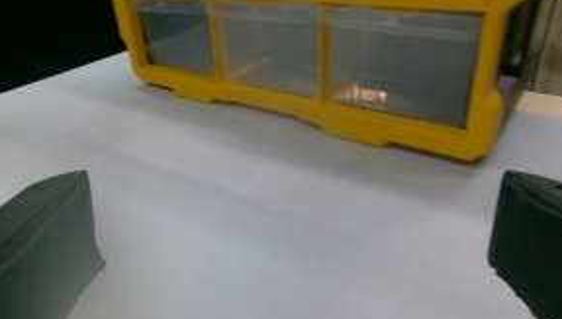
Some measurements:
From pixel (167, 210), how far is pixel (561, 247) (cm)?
24.2
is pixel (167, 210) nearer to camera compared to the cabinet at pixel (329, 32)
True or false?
True
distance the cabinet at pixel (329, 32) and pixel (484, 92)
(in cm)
12.3
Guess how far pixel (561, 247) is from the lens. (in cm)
8.1
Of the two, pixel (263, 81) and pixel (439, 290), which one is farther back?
pixel (263, 81)
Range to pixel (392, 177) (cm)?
30.9
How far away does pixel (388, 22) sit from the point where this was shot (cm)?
30.1
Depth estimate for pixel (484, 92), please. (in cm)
28.6
